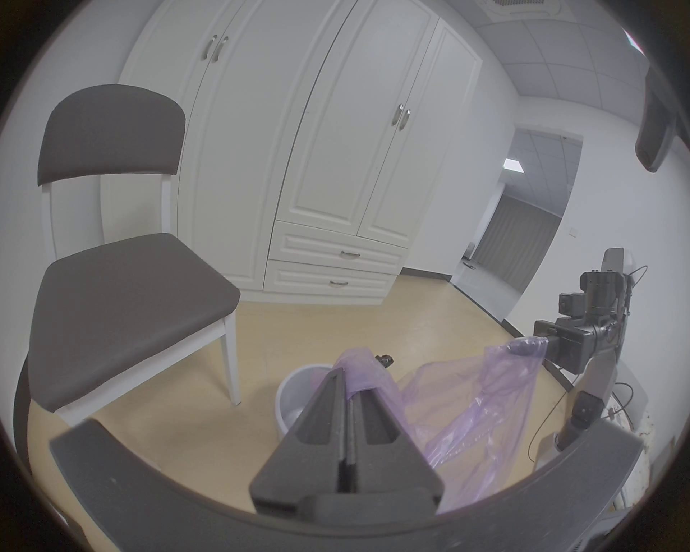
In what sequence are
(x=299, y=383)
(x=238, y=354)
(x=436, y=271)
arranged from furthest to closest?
(x=436, y=271)
(x=238, y=354)
(x=299, y=383)

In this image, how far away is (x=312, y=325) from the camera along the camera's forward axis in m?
0.92

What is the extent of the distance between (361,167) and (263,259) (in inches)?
23.48

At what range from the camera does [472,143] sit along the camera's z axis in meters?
1.43

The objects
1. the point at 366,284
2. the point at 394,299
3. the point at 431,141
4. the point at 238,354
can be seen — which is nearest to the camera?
the point at 238,354

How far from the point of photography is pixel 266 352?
2.261 feet

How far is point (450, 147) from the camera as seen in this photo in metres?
0.81

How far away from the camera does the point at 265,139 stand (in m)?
0.55

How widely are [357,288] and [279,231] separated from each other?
0.56 meters

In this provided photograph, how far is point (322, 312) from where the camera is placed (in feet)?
3.38

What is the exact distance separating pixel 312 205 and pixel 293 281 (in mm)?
394

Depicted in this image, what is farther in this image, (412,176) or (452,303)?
(452,303)

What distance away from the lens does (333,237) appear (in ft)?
2.85

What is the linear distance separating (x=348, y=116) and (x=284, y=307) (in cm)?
94.6

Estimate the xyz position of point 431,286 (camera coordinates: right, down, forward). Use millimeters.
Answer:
(1002, 104, 2038)

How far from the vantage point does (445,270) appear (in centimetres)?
234.6

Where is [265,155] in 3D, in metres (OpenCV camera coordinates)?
(-0.294, -0.451, 0.579)

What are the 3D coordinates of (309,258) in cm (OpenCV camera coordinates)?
(-17.2, -9.0, 88.5)

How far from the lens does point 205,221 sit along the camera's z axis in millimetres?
614

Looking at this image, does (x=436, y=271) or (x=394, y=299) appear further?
(x=436, y=271)

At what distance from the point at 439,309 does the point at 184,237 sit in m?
1.86

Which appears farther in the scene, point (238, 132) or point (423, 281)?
point (423, 281)

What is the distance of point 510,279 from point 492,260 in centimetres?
84.8
